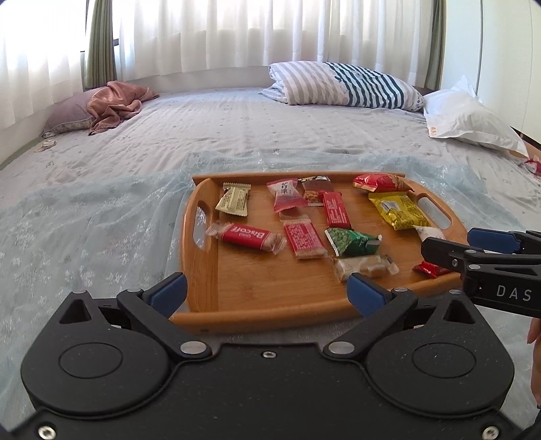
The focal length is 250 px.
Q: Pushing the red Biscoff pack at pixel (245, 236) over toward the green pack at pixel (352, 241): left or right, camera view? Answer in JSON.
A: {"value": "right"}
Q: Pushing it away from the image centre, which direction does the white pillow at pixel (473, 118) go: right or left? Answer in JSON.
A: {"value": "right"}
